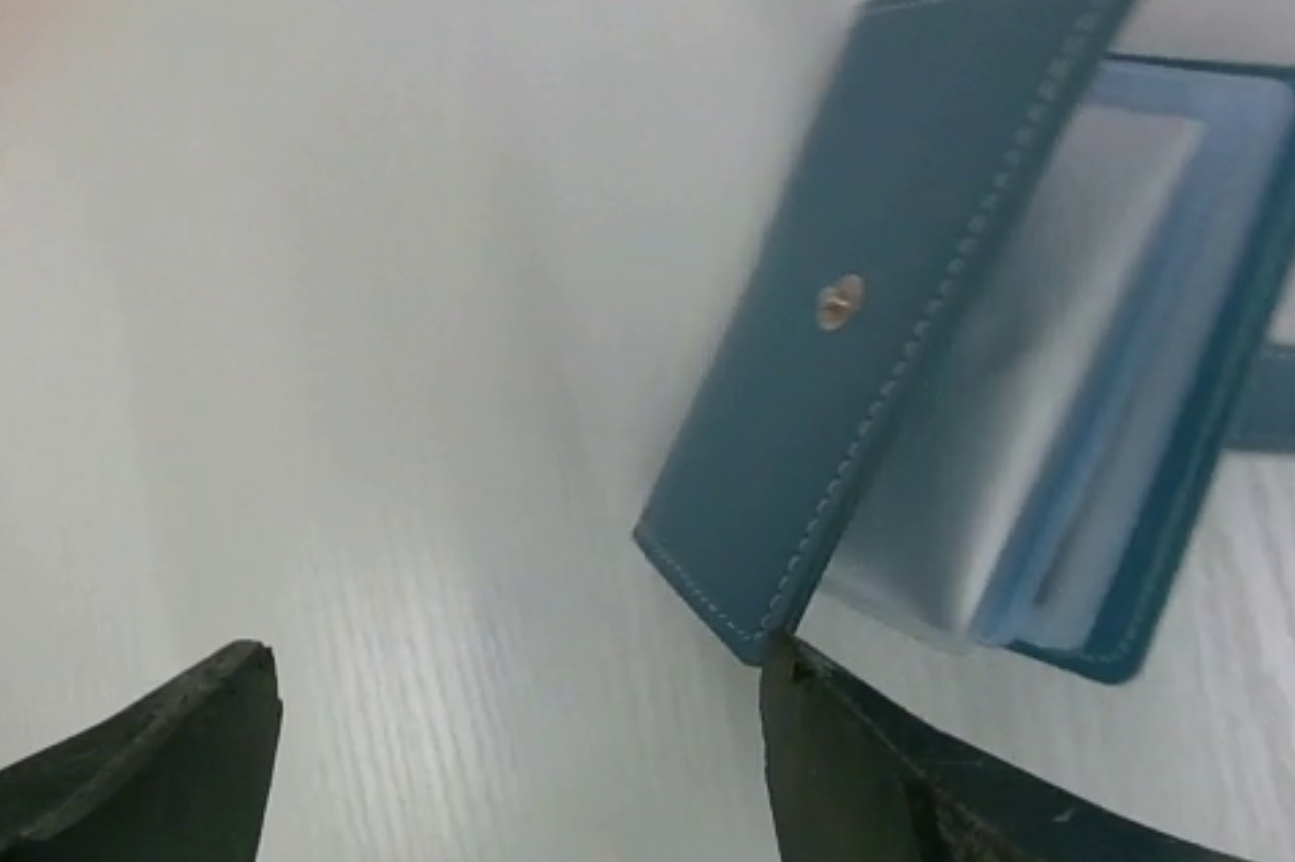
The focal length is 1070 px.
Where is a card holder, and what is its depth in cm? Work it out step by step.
Pixel: (978, 376)
Edges: (771, 226), (1286, 447)
Size in the image = √((1286 - 771)² + (447 - 226)²) = 560 px
Actual size ≈ 9.7 cm
Distance from the camera = focal length · actual size / size in the image = 1070 · 9.7 / 560 = 18.5 cm
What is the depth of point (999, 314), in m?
0.179
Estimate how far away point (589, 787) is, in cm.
22.5
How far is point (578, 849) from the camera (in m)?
0.226
